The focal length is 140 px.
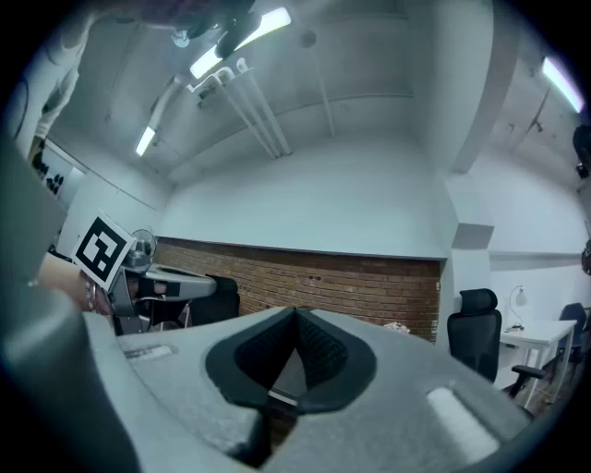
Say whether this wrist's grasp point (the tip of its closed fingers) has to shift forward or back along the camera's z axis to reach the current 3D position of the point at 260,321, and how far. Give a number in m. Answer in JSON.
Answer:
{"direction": "back", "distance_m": 0.025}

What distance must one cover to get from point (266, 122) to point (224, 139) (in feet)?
3.644

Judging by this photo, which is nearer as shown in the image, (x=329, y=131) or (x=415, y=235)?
(x=415, y=235)

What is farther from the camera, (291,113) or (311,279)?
(291,113)

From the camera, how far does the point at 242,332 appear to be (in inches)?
2.61

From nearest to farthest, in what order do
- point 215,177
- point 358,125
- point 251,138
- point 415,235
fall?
point 415,235 → point 358,125 → point 251,138 → point 215,177

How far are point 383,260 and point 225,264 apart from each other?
1793 millimetres

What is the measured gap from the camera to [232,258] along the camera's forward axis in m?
1.698

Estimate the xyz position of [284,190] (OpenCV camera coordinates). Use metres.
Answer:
(-0.136, -0.547, 1.616)

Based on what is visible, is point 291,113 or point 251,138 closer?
point 291,113

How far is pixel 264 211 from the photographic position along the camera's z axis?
5.260ft

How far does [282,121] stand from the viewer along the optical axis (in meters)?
1.698

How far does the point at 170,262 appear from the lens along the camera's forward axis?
2.303 meters

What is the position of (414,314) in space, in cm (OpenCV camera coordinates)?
(94.0, 62.3, 82.8)

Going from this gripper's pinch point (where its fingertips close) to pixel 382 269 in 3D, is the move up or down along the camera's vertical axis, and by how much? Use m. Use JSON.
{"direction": "down", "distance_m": 0.227}

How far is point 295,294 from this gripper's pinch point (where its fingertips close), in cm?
124.7

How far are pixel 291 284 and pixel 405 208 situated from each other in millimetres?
1271

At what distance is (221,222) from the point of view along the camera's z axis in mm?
1848

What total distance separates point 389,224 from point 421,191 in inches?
20.34

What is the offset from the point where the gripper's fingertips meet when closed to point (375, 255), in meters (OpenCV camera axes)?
(0.638, 0.098, 0.916)

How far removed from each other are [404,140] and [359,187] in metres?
1.041

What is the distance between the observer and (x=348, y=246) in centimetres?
111.5

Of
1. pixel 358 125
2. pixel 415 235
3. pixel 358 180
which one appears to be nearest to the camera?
pixel 415 235

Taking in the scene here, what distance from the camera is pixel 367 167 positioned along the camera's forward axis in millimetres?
1342

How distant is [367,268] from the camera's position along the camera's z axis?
3.664 feet

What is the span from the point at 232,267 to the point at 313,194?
4.298 feet

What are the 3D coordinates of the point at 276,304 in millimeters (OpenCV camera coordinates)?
(-191, 661, 1271)
